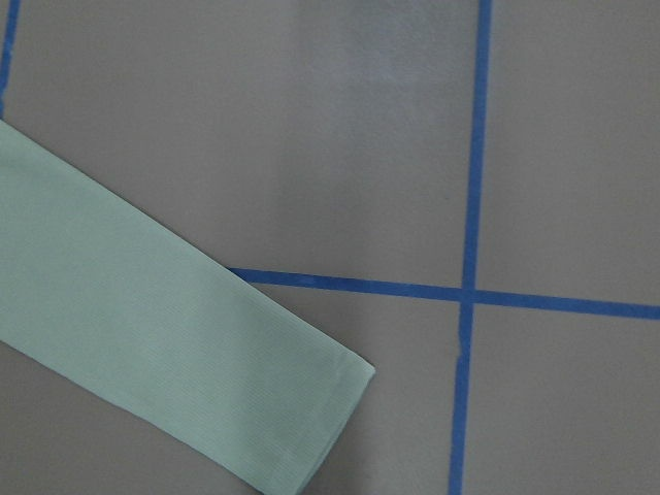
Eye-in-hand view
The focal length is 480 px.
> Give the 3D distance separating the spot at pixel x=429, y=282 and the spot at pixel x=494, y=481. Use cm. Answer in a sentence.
Between the spot at pixel x=429, y=282 and the spot at pixel x=494, y=481, the distance is 15.0 cm.
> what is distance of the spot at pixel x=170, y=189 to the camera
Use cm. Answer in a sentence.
The estimated depth of the spot at pixel x=170, y=189 from the camera is 38.4 cm.
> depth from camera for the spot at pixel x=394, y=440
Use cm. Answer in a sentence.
The camera sees the spot at pixel x=394, y=440 at a depth of 35.2 cm.
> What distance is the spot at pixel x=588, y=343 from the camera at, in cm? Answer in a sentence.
The distance from the camera to the spot at pixel x=588, y=343 comes out to 34.5 cm.
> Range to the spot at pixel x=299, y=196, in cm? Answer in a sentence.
From the lens, the spot at pixel x=299, y=196 is about 37.3 cm away.
